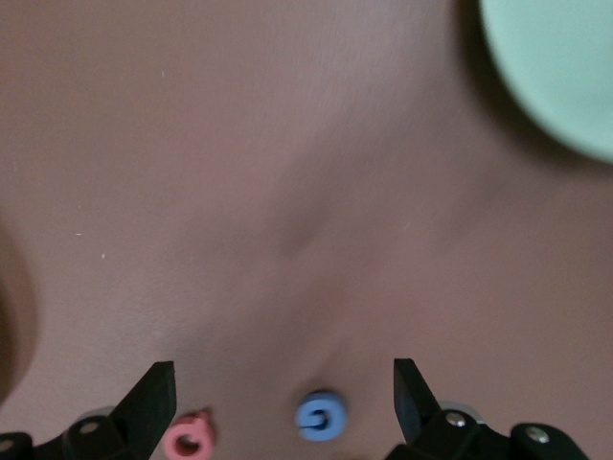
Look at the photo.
(1) Left or right: where is the mint green plate at column 550, row 45 relative to the jaws?
Solution: right
(2) how far forward along the tool axis is the mint green plate at column 550, row 45 relative to the finger tips
Solution: 6.5 centimeters
